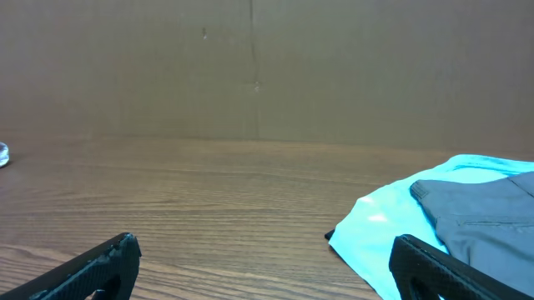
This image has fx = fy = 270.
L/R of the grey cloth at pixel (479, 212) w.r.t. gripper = right
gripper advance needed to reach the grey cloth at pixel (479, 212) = 210mm
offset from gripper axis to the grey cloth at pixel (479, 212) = 275mm to the right and 147mm down
